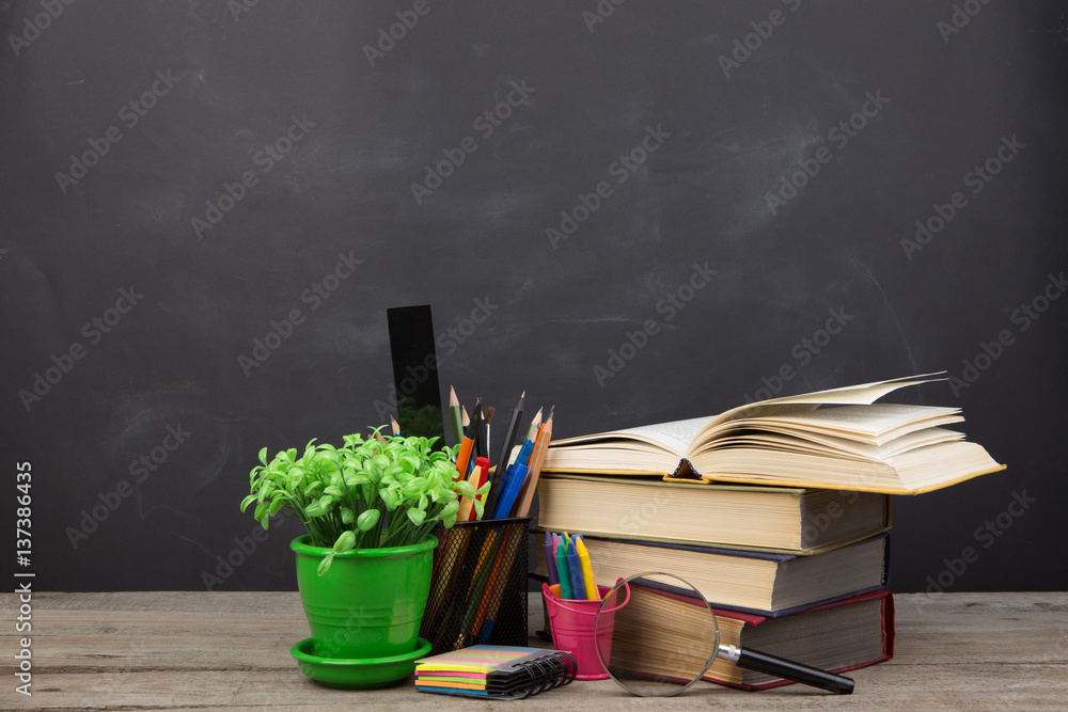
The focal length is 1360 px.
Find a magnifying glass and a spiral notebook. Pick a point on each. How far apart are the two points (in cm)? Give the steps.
Magnifying glass: pixel (679, 642), depth ≈ 80.5 cm
Spiral notebook: pixel (495, 673), depth ≈ 77.0 cm
Difference in the image plane ≈ 10.9 cm
Depth difference = 80.5 − 77.0 = 3.5 cm
Distance = √(difference in the image plane² + depth difference²) = √(10.9² + 3.5²) = 11.4 cm
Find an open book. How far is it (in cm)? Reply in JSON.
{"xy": [796, 445], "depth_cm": 79.4}
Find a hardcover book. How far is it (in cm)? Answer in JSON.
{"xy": [744, 572], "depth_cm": 80.1}
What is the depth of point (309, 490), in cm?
77.7
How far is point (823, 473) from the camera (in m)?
0.782
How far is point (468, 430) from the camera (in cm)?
90.0
